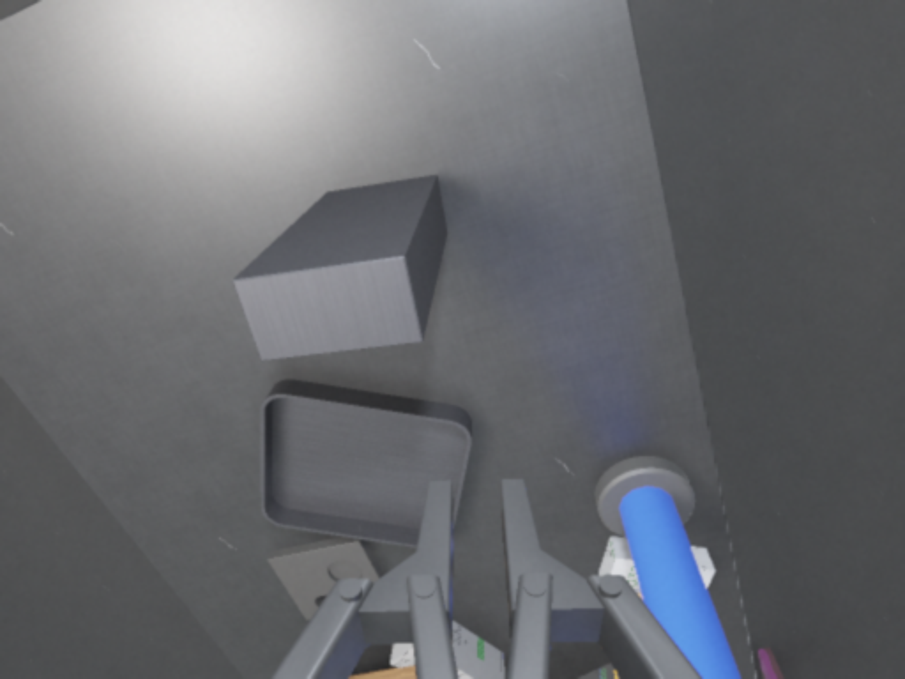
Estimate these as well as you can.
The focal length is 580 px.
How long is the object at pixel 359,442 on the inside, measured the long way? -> 18.4 cm
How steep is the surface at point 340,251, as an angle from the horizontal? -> 90 degrees
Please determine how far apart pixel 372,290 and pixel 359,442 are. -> 30.3 cm
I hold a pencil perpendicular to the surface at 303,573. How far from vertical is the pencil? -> 0 degrees
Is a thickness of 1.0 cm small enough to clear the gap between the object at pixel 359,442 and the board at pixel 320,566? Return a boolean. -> true
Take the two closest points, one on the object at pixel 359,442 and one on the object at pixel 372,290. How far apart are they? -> 13.3 cm
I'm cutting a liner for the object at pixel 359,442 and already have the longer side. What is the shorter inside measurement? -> 15.4 cm
